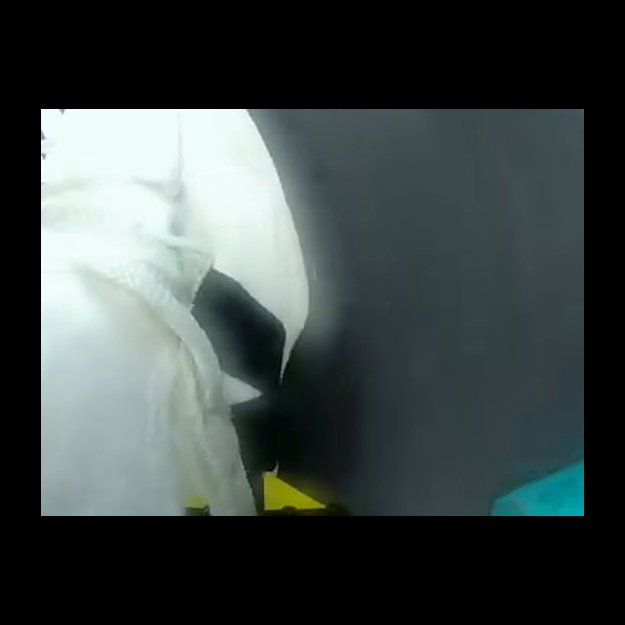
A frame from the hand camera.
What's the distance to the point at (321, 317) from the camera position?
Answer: 0.155 metres
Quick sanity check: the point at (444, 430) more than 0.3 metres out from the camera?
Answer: No
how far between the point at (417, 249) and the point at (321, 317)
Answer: 0.062 metres
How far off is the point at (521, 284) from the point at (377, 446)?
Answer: 0.131 metres
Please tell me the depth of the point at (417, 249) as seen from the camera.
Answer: 0.161 metres
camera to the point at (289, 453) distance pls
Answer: 0.155 metres
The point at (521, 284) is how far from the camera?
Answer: 0.171 metres
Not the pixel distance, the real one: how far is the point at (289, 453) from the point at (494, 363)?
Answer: 0.129 metres
